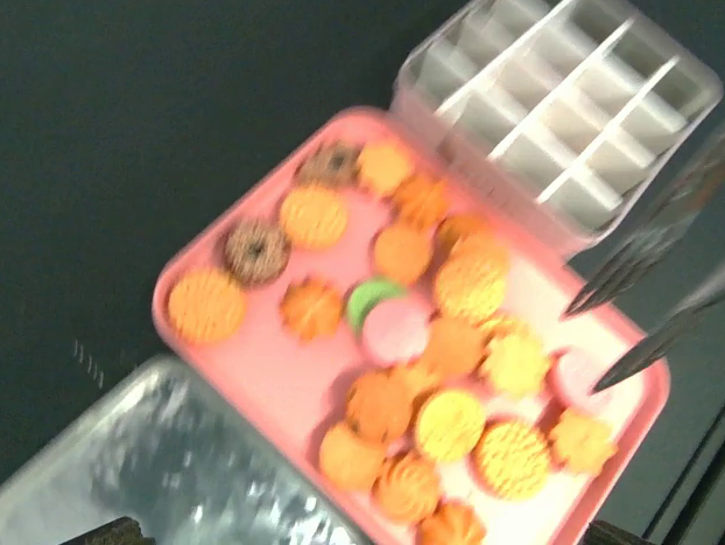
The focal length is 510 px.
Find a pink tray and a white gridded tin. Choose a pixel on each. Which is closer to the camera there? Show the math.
Pink tray: pixel (281, 378), depth ≈ 32.6 cm
White gridded tin: pixel (553, 92), depth ≈ 36.1 cm
Depths: 32.6 < 36.1
Closer to the camera: pink tray
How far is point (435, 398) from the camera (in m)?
0.31
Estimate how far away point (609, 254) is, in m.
0.39
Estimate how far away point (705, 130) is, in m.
0.43
